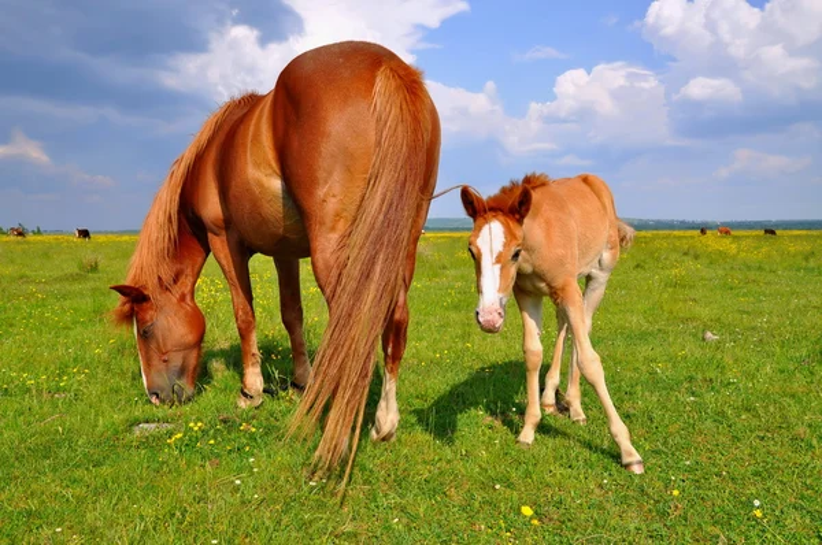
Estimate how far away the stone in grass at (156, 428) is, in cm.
454.5
